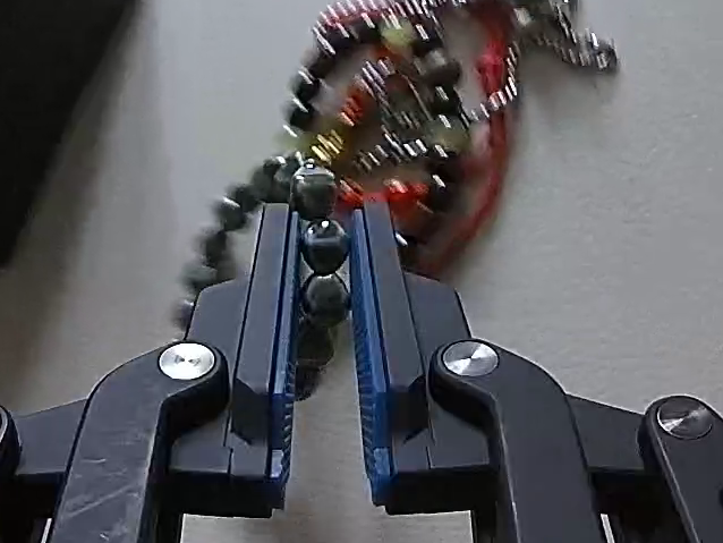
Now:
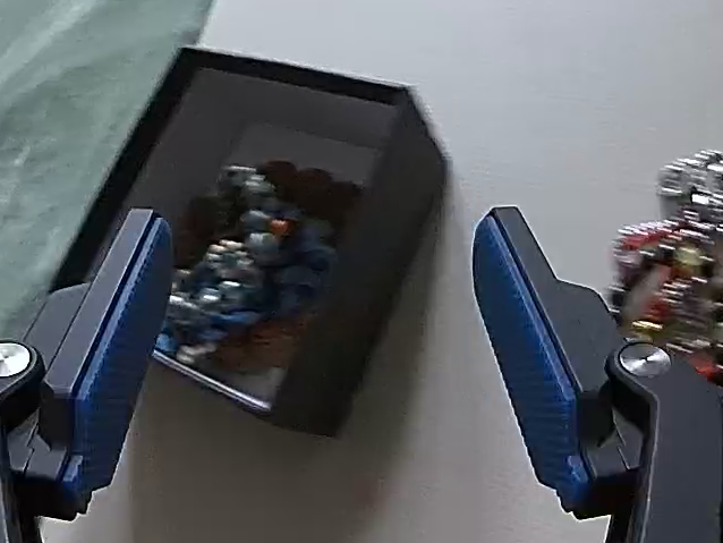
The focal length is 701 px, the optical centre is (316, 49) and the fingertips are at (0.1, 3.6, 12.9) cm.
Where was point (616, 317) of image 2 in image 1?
[303, 118]
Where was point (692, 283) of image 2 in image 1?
[404, 67]
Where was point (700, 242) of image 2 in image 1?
[420, 17]
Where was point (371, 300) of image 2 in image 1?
[25, 100]
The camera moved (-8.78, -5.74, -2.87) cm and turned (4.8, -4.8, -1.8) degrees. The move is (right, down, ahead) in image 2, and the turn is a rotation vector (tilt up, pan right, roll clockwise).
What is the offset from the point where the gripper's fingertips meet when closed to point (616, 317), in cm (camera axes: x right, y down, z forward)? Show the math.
Same point in image 1: (303, 118)
Lens distortion: too large to triangulate
Depth by eye ~ 20.4 cm
Right of the camera ~ 9.9 cm
Down from the camera ~ 8.8 cm
From the fingertips = (right, down, depth) - fingertips = (9.9, 8.8, 20.4) - (0.1, 3.6, 12.9) = (9.8, 5.2, 7.5) cm
Would closing now pinch that exact spot? no
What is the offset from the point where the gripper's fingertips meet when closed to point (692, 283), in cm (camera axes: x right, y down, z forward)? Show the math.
Same point in image 1: (404, 67)
Lens distortion: too large to triangulate
Depth by eye ~ 19.5 cm
Right of the camera ~ 12.2 cm
Down from the camera ~ 7.6 cm
From the fingertips = (right, down, depth) - fingertips = (12.2, 7.6, 19.5) - (0.1, 3.6, 12.9) = (12.1, 4.0, 6.6) cm
Would closing now pinch that exact spot? no
